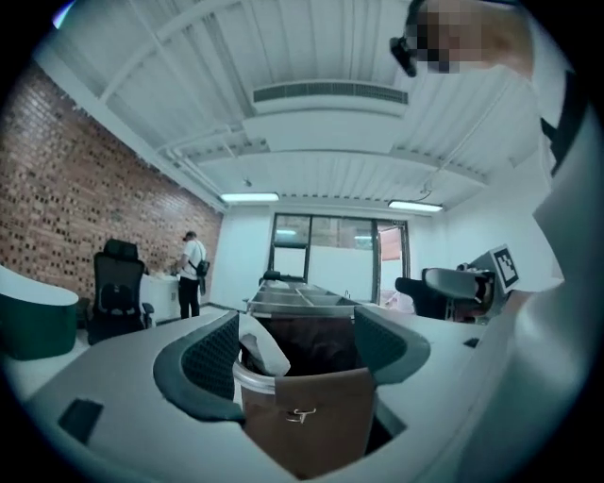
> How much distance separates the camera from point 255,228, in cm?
Maybe 360.6 cm.
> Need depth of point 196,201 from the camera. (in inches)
It's about 106.9 in away.
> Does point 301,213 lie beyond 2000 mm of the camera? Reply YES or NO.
YES
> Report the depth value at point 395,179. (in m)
About 2.333 m from the camera.
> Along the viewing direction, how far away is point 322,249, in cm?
356.3 cm.
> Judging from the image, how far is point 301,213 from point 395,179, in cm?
Just about 235.5 cm.
